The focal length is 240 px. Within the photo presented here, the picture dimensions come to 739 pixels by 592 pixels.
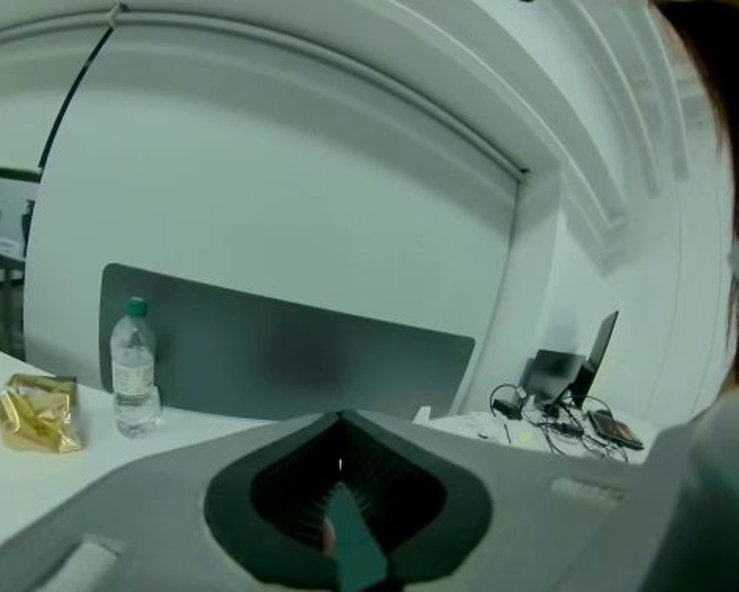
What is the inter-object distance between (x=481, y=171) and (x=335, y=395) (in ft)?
3.348

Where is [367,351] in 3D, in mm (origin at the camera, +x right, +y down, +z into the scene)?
(-4, 113, 471)

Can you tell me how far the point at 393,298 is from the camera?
798mm

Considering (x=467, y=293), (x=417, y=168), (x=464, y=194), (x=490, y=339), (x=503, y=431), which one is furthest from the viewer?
(x=490, y=339)

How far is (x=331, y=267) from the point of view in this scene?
0.688 m

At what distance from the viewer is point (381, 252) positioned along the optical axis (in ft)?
2.469

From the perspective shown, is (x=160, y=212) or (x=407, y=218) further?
(x=407, y=218)

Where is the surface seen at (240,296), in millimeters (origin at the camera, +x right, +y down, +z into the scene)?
(-209, 1, 350)

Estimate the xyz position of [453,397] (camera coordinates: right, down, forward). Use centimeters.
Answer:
(23.8, 28.1, 62.1)

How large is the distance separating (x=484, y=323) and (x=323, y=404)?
0.853 metres

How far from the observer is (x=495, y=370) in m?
0.977

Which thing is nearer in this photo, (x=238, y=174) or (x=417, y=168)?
(x=238, y=174)

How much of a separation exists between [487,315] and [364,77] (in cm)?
106.8

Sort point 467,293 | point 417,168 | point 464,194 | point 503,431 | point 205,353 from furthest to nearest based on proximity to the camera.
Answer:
point 467,293 > point 464,194 > point 417,168 > point 503,431 > point 205,353

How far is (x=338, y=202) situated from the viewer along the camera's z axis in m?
0.669

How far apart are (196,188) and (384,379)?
0.675 meters

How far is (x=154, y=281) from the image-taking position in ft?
0.930

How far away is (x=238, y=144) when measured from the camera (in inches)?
20.52

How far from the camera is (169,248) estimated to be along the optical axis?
48.6cm

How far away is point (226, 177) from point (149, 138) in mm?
260

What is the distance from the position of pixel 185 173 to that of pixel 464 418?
1056 mm

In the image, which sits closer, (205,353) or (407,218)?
(205,353)

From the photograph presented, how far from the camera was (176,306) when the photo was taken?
30.6cm
